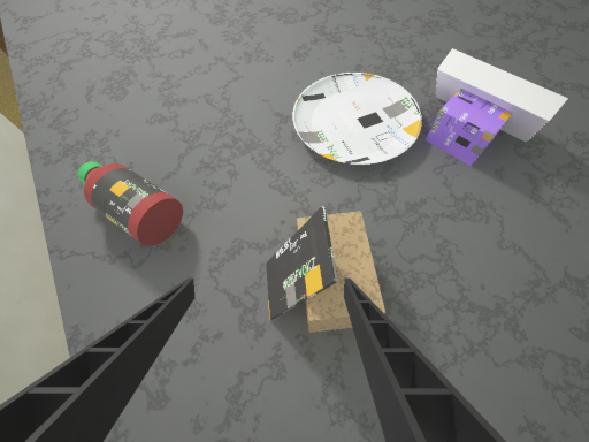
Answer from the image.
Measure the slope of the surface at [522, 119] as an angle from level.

approx. 58 degrees

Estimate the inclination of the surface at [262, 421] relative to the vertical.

approx. 90 degrees

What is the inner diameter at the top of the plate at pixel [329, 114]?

approx. 18 cm

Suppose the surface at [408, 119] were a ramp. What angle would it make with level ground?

approx. 24 degrees

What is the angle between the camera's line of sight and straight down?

approx. 28 degrees

